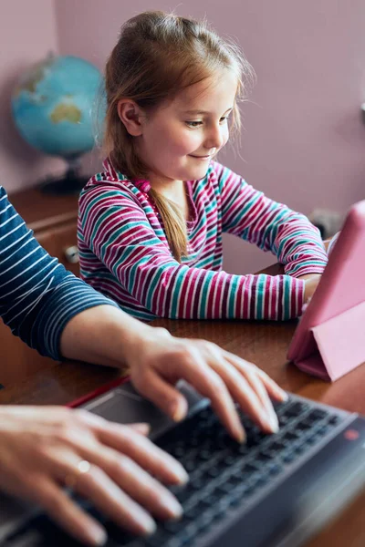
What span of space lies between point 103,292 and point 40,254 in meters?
0.33

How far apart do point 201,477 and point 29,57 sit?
190 centimetres

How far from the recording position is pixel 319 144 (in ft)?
5.69

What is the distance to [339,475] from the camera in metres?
0.49

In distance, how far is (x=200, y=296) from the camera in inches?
34.7

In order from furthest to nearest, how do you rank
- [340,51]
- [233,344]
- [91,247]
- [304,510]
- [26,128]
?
1. [26,128]
2. [340,51]
3. [91,247]
4. [233,344]
5. [304,510]

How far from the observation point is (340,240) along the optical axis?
0.60 metres

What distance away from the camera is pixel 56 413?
0.53m

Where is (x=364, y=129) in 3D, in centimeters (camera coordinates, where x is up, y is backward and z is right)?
(36, -164, 45)

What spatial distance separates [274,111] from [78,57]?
633 millimetres

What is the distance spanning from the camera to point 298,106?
1744mm

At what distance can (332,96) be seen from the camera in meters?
1.67

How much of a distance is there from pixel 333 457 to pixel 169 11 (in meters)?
1.65

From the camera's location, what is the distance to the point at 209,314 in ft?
2.85

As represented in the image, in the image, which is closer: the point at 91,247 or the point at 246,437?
the point at 246,437

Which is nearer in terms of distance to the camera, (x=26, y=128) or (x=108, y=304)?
(x=108, y=304)

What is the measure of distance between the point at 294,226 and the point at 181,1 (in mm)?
997

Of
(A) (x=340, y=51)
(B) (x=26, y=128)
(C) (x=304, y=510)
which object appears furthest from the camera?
(B) (x=26, y=128)

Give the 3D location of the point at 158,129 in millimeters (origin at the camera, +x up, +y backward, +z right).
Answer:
(241, -1114, -41)

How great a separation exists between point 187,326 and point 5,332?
99 centimetres

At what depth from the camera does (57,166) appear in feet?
7.36

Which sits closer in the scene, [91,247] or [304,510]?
[304,510]

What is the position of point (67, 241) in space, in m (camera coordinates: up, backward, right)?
(0.09, -1.86, -0.32)
